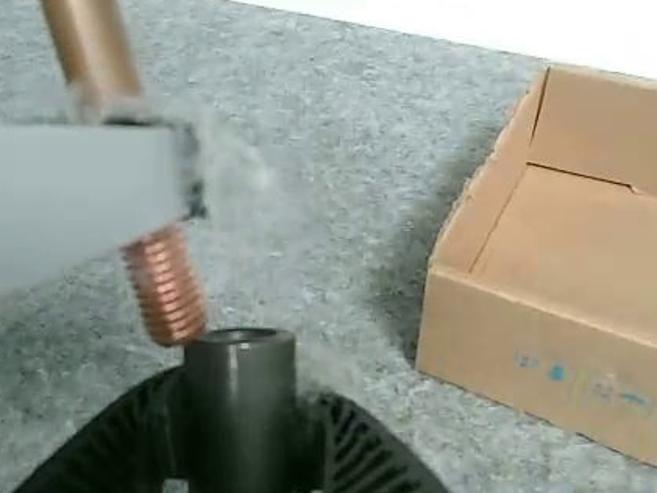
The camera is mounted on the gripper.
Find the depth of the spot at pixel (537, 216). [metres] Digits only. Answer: 0.329
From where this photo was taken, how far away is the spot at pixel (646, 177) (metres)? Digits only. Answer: 0.335
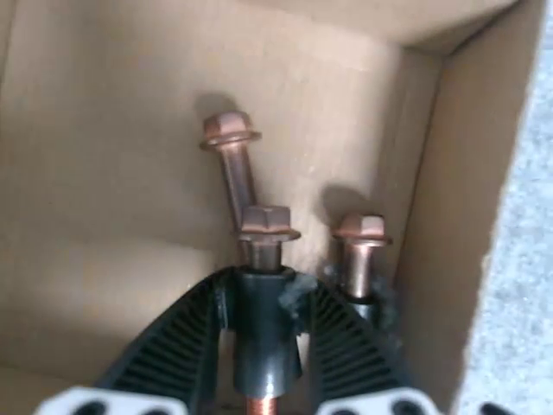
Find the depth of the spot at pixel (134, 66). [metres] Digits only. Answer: 0.127
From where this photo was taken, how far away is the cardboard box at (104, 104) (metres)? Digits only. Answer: 0.127
